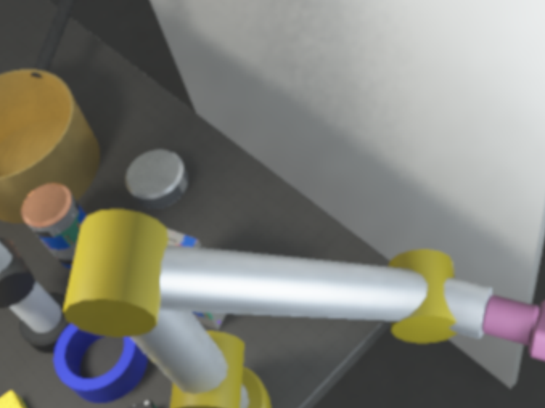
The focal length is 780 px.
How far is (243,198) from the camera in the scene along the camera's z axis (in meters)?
1.103

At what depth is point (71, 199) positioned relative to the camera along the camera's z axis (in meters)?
1.007

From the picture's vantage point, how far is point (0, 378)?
1021mm

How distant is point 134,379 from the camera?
97.1 cm

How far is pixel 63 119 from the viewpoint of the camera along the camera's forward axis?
124.3 cm

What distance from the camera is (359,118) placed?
1418mm

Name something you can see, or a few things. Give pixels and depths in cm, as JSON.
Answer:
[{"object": "can", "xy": [156, 179], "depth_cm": 110.5}]

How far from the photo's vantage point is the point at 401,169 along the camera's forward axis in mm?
1436
